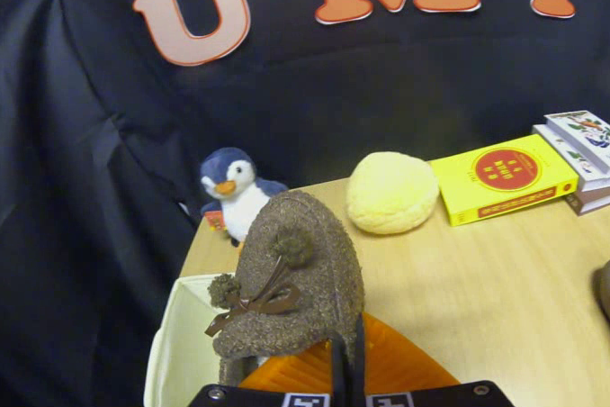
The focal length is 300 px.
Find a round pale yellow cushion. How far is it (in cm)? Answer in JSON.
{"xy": [392, 193], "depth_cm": 46.4}
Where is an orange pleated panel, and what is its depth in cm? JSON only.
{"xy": [387, 367], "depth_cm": 8.7}
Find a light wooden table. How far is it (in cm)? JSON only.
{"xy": [486, 292], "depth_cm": 38.5}
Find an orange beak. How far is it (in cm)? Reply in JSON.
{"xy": [225, 188], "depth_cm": 47.3}
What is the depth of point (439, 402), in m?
0.059
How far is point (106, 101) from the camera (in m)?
0.599
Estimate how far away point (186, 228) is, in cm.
90.9
